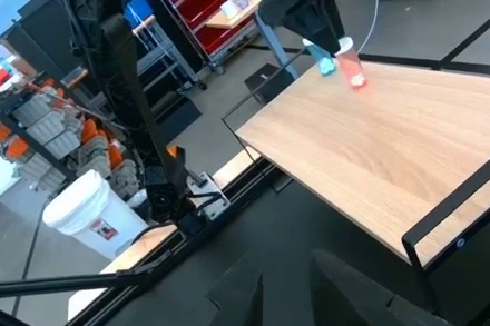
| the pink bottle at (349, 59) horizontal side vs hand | right |
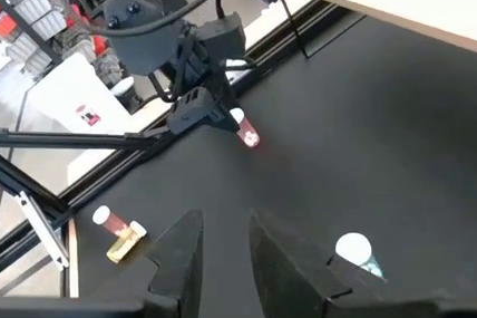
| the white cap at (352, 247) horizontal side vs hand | right |
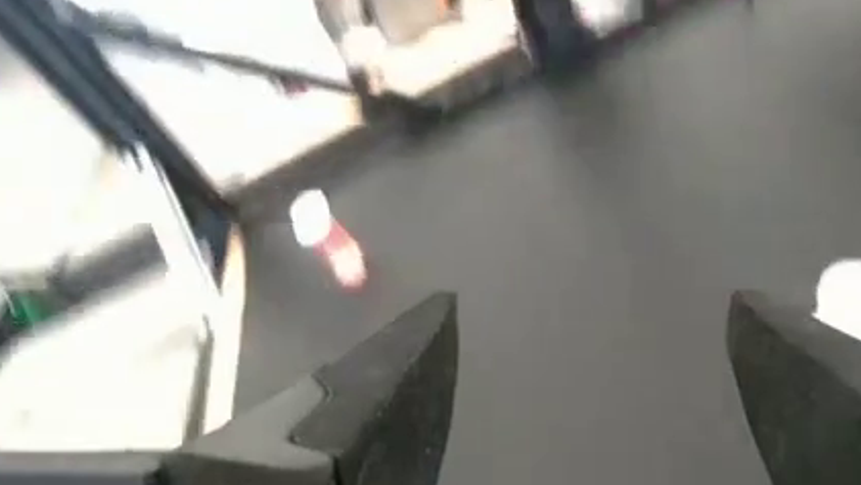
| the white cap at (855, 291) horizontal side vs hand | right |
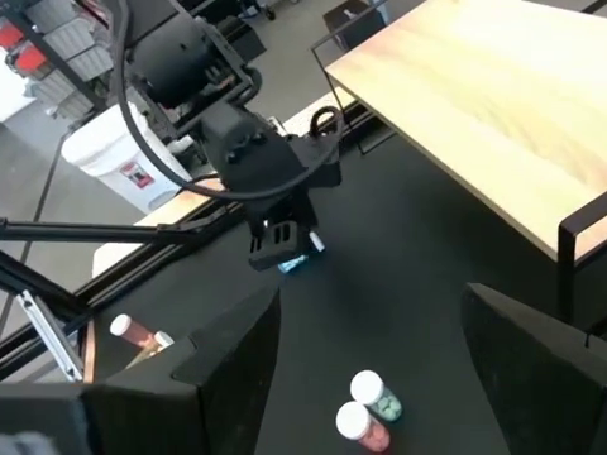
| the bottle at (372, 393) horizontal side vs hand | right |
